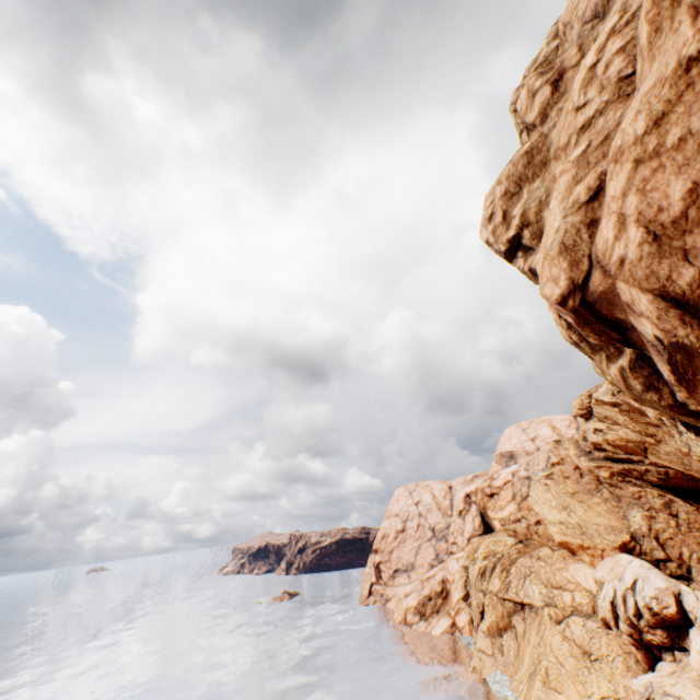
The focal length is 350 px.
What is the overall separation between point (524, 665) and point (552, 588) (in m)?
9.80

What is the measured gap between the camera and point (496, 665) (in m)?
46.7

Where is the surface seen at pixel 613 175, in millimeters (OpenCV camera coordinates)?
(3673, -2436, 4887)

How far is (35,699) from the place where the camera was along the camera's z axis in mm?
55906

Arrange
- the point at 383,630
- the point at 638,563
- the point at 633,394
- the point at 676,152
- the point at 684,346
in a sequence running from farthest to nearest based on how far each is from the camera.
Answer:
the point at 383,630
the point at 638,563
the point at 633,394
the point at 684,346
the point at 676,152

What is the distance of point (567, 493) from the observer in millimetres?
50656

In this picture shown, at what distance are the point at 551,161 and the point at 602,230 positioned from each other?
154 inches

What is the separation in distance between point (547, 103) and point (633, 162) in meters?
5.25

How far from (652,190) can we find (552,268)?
6.53 ft

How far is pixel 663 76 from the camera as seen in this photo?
4.26 metres

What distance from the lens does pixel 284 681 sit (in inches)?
2037

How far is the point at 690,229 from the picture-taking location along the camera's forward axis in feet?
13.0

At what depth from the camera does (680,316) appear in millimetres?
4254

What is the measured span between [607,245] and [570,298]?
3.49ft

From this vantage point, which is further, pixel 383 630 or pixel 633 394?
pixel 383 630

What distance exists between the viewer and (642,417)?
3397cm

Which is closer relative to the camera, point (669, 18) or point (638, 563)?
point (669, 18)

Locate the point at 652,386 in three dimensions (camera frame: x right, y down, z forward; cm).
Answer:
(770, 93, 891)

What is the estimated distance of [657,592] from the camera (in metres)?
34.0

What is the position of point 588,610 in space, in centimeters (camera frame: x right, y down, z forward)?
(2930, 3198, 4291)

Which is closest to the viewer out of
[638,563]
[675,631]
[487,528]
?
[675,631]

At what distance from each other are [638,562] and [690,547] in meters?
5.04

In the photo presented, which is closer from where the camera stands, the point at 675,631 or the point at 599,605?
the point at 675,631
